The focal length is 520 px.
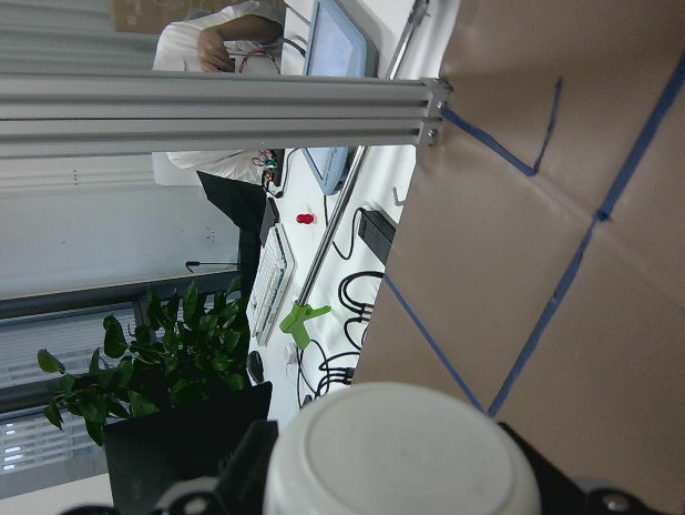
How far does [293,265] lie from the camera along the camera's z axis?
1.241m

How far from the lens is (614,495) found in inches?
4.35

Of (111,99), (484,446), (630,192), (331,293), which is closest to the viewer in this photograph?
(484,446)

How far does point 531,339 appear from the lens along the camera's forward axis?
47.7cm

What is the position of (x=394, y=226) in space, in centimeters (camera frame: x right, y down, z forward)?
(8.1, -4.8, 81.5)

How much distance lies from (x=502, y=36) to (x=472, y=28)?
4.2cm

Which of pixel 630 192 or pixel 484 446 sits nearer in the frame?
pixel 484 446

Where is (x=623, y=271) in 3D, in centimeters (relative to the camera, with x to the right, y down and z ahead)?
(21.0, 1.0, 38.5)

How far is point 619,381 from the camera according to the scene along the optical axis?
0.399 meters

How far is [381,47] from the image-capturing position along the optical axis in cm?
78.5

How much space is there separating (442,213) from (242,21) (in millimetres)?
1051

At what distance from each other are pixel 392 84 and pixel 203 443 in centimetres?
84.6

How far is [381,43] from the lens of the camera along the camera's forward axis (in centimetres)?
78.4

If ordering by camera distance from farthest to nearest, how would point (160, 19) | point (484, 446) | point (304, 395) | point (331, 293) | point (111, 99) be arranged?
point (160, 19), point (304, 395), point (331, 293), point (111, 99), point (484, 446)

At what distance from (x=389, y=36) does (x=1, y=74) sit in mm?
542

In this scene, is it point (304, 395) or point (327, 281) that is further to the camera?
point (304, 395)

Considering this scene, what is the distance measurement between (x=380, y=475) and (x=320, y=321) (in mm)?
1019

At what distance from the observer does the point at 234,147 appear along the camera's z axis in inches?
18.42

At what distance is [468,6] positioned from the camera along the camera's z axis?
495 mm

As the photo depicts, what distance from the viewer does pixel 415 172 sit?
608 mm

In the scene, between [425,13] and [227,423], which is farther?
[227,423]

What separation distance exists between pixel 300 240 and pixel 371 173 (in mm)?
374

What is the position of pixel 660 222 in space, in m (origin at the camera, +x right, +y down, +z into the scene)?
(0.220, -0.024, 0.356)
